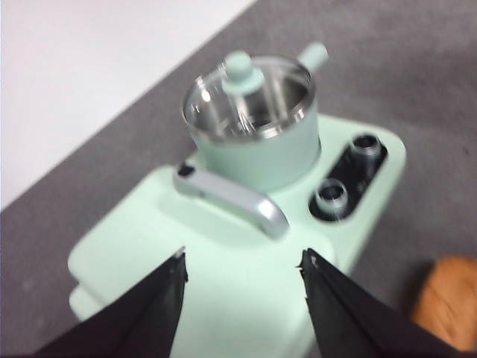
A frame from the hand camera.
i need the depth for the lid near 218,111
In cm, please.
About 43.4 centimeters from the camera.
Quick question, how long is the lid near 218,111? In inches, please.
Roughly 6.2 inches at its longest.
